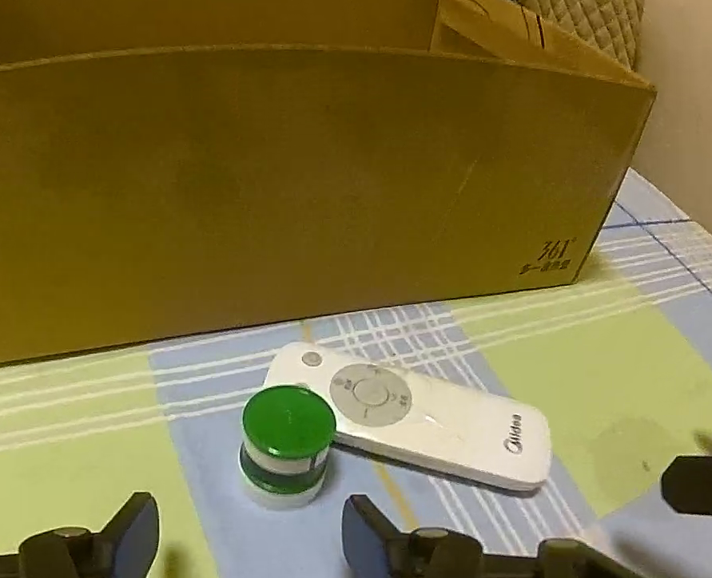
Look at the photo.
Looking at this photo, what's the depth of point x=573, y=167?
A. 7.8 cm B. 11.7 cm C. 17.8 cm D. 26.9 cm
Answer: D.
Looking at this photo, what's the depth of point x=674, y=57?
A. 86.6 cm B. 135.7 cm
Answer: A.
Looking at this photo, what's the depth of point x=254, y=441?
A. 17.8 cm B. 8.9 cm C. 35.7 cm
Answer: A.
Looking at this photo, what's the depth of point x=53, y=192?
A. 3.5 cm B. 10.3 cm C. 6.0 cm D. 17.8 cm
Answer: D.
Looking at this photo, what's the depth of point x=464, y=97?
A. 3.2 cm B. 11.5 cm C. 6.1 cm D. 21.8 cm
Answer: D.
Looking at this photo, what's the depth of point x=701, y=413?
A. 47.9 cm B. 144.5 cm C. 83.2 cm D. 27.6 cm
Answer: D.
